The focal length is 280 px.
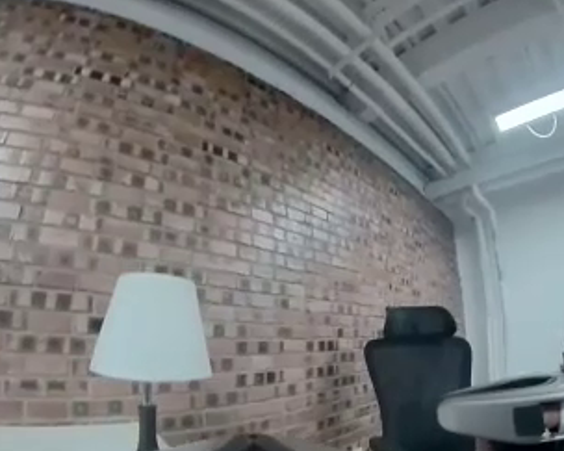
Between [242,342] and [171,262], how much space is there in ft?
1.27

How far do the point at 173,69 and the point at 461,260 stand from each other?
337.4 cm

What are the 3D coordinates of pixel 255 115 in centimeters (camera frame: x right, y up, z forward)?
(-12.6, 55.3, 141.8)

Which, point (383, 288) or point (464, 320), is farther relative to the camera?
point (464, 320)

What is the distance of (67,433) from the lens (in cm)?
45.2

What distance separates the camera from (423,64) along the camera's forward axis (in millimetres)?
1850

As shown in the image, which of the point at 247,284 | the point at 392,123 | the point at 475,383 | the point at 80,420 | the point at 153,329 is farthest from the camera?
the point at 475,383

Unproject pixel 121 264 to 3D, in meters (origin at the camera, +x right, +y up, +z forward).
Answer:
(-0.489, -0.102, 0.771)

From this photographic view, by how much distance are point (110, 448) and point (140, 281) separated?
0.43m

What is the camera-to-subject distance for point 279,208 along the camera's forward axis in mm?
1301

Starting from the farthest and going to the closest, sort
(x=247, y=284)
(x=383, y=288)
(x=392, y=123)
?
(x=392, y=123) > (x=383, y=288) > (x=247, y=284)

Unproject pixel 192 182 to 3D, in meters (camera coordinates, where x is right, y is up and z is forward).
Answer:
(-0.334, 0.169, 1.043)

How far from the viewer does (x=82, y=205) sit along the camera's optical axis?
0.75m

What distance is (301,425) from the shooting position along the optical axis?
98.7 cm

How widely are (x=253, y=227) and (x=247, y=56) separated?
1.06 meters

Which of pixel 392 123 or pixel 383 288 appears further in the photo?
pixel 392 123

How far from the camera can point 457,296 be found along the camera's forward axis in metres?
2.79

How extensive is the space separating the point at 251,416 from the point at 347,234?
43.35 inches

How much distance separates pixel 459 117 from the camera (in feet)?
8.58

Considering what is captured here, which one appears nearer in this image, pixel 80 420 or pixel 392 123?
pixel 80 420

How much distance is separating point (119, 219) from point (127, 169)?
0.19 m

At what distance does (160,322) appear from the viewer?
386 mm

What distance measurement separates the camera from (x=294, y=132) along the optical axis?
1.59 metres
